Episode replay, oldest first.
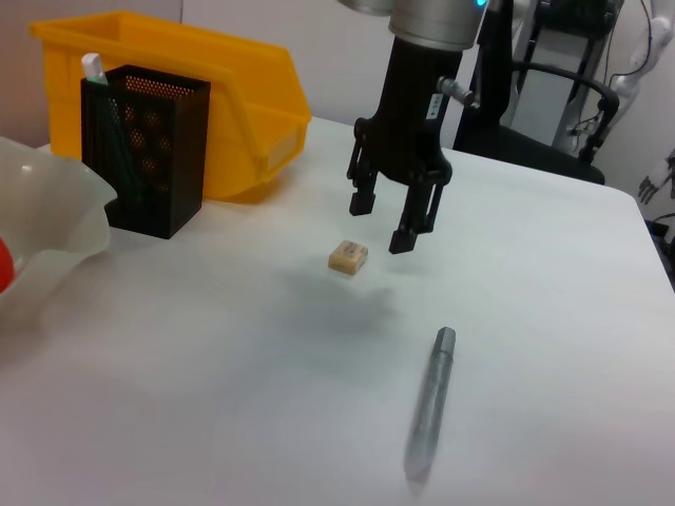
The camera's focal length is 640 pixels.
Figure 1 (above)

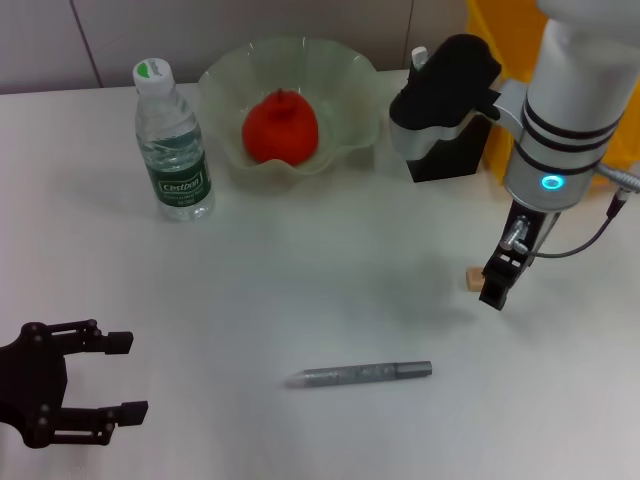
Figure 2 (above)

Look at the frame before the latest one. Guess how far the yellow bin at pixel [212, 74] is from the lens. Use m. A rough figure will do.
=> approximately 0.50 meters
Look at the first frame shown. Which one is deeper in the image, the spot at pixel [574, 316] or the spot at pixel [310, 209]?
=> the spot at pixel [310, 209]
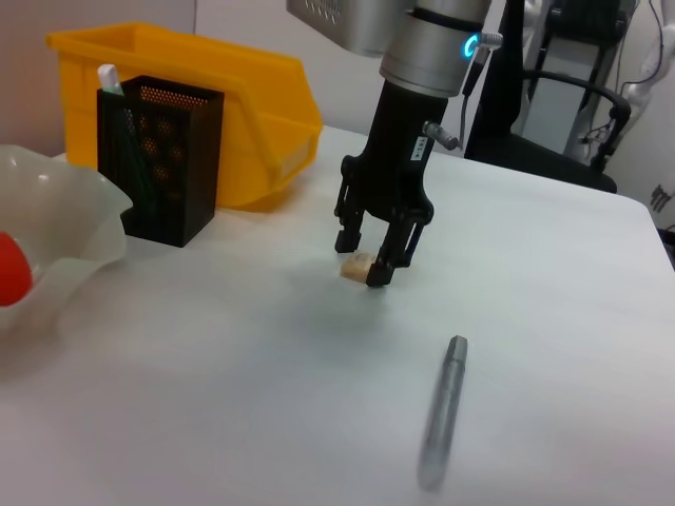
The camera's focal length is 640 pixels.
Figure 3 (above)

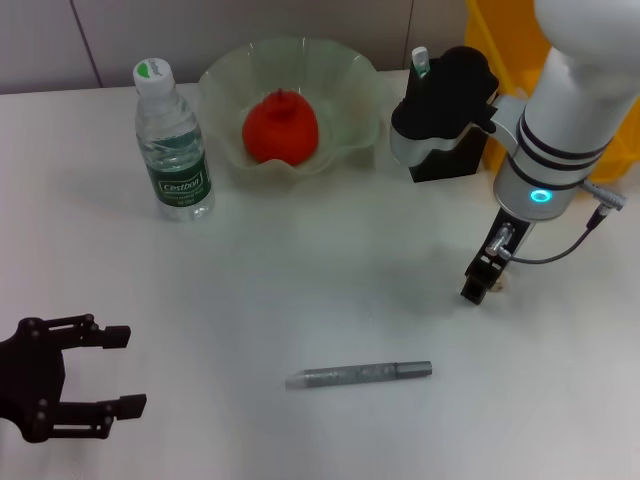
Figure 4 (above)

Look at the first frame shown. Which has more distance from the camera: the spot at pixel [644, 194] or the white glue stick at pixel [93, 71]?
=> the spot at pixel [644, 194]
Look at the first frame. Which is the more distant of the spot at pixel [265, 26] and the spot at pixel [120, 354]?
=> the spot at pixel [265, 26]
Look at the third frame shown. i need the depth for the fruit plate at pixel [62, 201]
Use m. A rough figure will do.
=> approximately 0.46 meters
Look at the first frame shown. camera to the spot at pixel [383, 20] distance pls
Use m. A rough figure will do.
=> approximately 0.83 meters
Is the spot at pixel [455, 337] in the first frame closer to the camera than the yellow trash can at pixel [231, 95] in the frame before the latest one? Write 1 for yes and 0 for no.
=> 1
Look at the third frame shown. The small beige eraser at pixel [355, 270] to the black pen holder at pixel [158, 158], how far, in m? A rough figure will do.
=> approximately 0.17 meters
